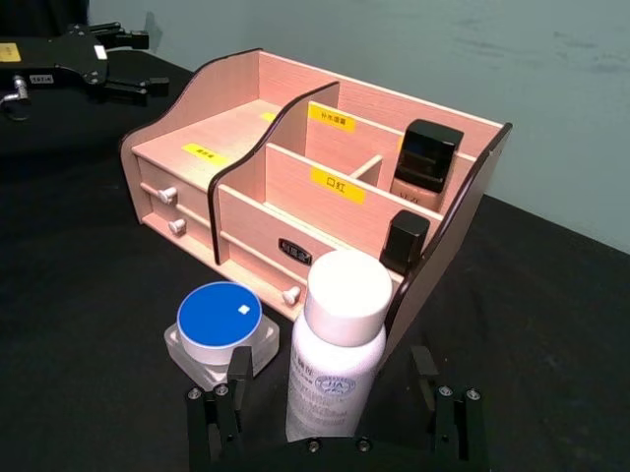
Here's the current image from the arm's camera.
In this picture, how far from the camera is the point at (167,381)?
It's 26.8 centimetres away.

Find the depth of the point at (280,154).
I'd estimate 32.1 centimetres.

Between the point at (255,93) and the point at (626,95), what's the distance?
The distance is about 37.7 centimetres.

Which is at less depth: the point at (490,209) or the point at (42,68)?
Closer: the point at (42,68)

